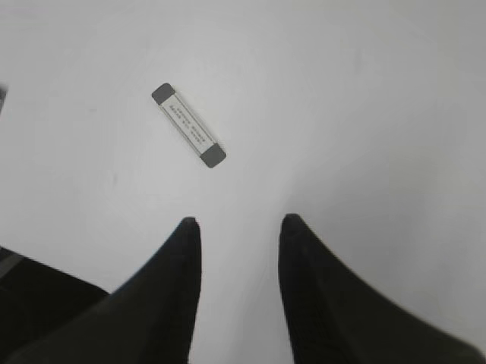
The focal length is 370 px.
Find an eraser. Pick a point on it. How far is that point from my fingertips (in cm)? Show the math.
Where the fingertips would meet: at (240, 246), depth ~ 12.1 cm
Eraser: at (189, 123), depth ~ 24.2 cm
Ahead = object depth - fingertip depth = 24.2 - 12.1 = 12.1 cm
Right of the fingertips ~ -3.5 cm
Down from the fingertips ~ -5.4 cm
Total distance = sqrt(ahead**2 + right**2 + down**2) = sqrt(12.1**2 + (-3.5)**2 + (-5.4)**2) = 13.7 cm
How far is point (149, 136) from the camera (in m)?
0.252
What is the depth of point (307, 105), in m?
0.254
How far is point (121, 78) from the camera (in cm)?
25.6
